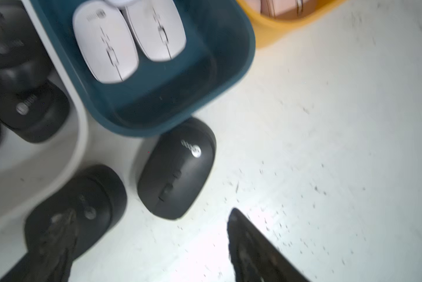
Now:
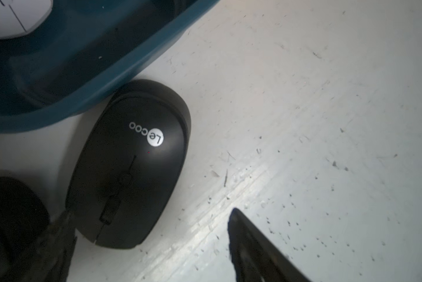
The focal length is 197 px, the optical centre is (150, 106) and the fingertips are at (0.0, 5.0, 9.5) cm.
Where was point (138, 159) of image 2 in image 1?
[185, 163]
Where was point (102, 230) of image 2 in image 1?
[158, 205]
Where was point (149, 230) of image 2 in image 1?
[185, 212]
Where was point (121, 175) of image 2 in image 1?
[175, 172]
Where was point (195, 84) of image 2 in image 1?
[220, 121]
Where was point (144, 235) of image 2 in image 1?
[181, 214]
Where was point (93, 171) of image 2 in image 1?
[157, 167]
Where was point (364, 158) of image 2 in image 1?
[339, 187]
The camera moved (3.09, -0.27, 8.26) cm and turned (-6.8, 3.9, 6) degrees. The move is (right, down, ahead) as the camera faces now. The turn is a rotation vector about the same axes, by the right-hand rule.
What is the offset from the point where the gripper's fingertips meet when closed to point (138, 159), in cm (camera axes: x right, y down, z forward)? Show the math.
Same point in image 1: (185, 163)
Lens distortion: small
With the camera's turn undone = (185, 163) rotated by (6.8, -3.9, -6) degrees = (175, 135)
Shift in x = 175 - 138 = 37 px
Pixels from centre = 175 - 150 = 25 px
Depth = (focal length · move right - pixels from centre · move ahead) / shift = (197 · 3.09 - 25 · 8.26) / 37 = (608.73 - 206.5) / 37 = 402.23 / 37 = 10.9 cm
Right of the camera = (x - centre x) · depth / focal length = (138 - 150) · 10.9 / 197 = -0.7 cm
Down from the camera = (y - centre y) · depth / focal length = (159 - 106) · 10.9 / 197 = 2.9 cm
Offset = (right, down, depth) - fingertips = (-0.7, 2.9, 10.9) - (0.0, 5.0, 9.5) = (-0.7, -2.1, 1.4) cm
Between the fingers? no
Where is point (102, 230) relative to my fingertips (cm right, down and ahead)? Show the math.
Same point in image 1: (158, 205)
Lens distortion: small
With the camera's turn undone = (158, 205) rotated by (6.8, -3.9, -6) degrees = (153, 177)
Shift in y = 177 - 230 = -53 px
Pixels from centre = 177 - 106 = 71 px
Depth = (focal length · move down - pixels from centre · move ahead) / shift = (197 · (-0.27) - 71 · 8.26) / (-53) = (-53.19 - 586.46) / (-53) = -639.65 / (-53) = 12.1 cm
Right of the camera ≈ -2.9 cm
Down from the camera ≈ 7.2 cm
Offset = (right, down, depth) - fingertips = (-2.9, 7.2, 12.1) - (0.0, 5.0, 9.5) = (-2.9, 2.2, 2.6) cm
Between the fingers? no
